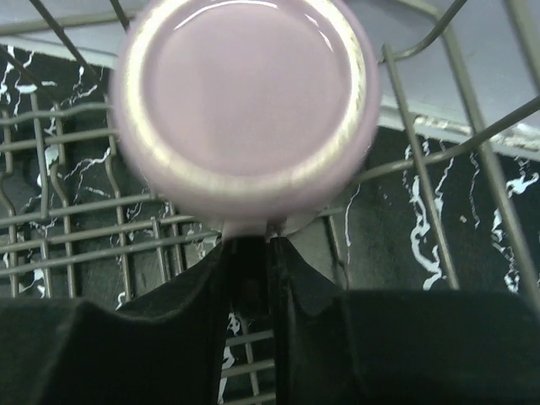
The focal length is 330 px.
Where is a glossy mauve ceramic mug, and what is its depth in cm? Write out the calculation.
Position in the image: (246, 100)
Edges: (115, 118), (376, 118)
Span in the image = 376 − 115 = 261 px
True span ≈ 7.7 cm
Distance = focal length × true span / span in the image = 330 × 7.7 / 261 = 9.7 cm
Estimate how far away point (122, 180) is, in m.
0.192
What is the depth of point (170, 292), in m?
0.082
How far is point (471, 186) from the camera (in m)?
0.206
